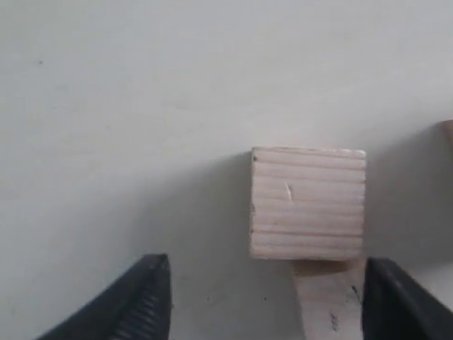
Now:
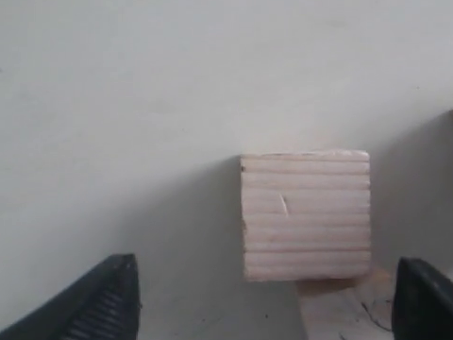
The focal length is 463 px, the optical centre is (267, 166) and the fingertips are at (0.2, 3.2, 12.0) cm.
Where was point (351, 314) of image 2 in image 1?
[341, 295]
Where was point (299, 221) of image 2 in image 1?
[301, 208]
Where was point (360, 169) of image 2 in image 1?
[357, 165]
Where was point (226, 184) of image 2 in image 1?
[237, 177]
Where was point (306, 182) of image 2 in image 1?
[309, 174]
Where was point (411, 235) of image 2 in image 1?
[401, 233]
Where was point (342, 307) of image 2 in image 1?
[333, 288]
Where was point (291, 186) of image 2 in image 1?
[296, 176]
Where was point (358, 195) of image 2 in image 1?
[354, 188]
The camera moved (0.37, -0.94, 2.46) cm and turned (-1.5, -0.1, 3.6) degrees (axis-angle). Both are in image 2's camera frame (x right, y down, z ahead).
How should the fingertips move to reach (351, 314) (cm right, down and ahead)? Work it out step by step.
In image 1: (341, 295)
Lens distortion: small
With the camera's turn undone = (341, 295) rotated by (1.5, 0.1, -3.6) degrees = (349, 277)
Parallax in y = 277 − 314 = -37 px
Pixels from centre = 277 − 166 = 111 px
Depth = (focal length × move down − pixels from centre × move ahead) / parallax = (463 × (-0.94) − 111 × 2.46) / (-37) = (-435.22 − 273.06) / (-37) = -708.28 / (-37) = 19.1 cm
Right of the camera = (x − centre x) × depth / focal length = (351 − 267) × 19.1 / 463 = 3.5 cm
Down from the camera = (y − centre y) × depth / focal length = (314 − 166) × 19.1 / 463 = 6.1 cm
Offset = (right, down, depth) − fingertips = (3.5, 6.1, 19.1) − (0.2, 3.2, 12.0) = (3.3, 2.9, 7.1) cm
Between the fingers? no
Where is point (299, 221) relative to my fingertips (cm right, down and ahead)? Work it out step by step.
In image 1: (301, 208)
Lens distortion: small
With the camera's turn undone = (301, 208) rotated by (1.5, 0.1, -3.6) degrees = (304, 194)
Parallax in y = 194 − 221 = -27 px
Pixels from centre = 194 − 166 = 28 px
Depth = (focal length × move down − pixels from centre × move ahead) / parallax = (463 × (-0.94) − 28 × 2.46) / (-27) = (-435.22 − 68.88) / (-27) = -504.1 / (-27) = 18.7 cm
Right of the camera = (x − centre x) × depth / focal length = (299 − 267) × 18.7 / 463 = 1.3 cm
Down from the camera = (y − centre y) × depth / focal length = (221 − 166) × 18.7 / 463 = 2.2 cm
Offset = (right, down, depth) − fingertips = (1.3, 2.2, 18.7) − (0.2, 3.2, 12.0) = (1.1, -1.0, 6.7) cm
Between the fingers? no
